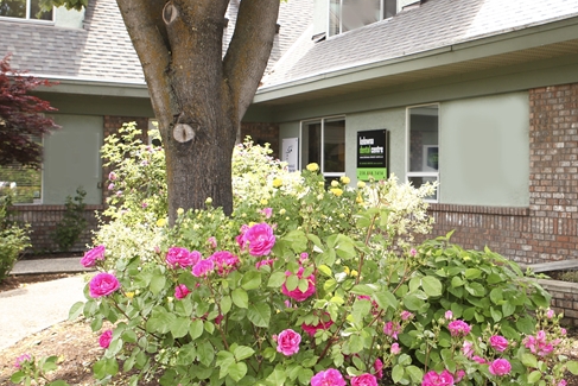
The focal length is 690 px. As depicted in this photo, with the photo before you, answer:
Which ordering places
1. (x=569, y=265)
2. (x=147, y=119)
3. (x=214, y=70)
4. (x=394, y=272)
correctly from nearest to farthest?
(x=394, y=272), (x=214, y=70), (x=569, y=265), (x=147, y=119)

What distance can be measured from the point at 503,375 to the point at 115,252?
5.12 metres

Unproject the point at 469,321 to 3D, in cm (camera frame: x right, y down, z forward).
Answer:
(88, 63, 332)

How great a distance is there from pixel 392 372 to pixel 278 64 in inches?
563

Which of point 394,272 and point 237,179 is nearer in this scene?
point 394,272

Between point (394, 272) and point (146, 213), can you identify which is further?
point (146, 213)

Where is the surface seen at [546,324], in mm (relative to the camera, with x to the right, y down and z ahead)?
(1172, 603, 3042)

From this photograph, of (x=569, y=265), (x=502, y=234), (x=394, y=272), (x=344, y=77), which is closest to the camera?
(x=394, y=272)

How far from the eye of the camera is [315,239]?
2.65 metres

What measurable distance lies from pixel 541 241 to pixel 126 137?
6608 mm

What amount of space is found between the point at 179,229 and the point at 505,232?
6.85 m

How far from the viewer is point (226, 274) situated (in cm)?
266

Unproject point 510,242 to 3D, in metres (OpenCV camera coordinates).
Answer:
(3.23, 0.73, 9.72)

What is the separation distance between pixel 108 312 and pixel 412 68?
8400 mm

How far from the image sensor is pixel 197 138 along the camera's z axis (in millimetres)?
5707

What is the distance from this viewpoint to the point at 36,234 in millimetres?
14456

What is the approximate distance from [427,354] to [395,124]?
966 cm

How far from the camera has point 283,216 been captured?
11.8ft

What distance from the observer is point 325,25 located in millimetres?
15347

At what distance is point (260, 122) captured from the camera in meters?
16.2

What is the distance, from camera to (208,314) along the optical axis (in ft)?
8.53

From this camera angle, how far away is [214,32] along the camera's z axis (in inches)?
227

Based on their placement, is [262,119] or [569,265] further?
[262,119]
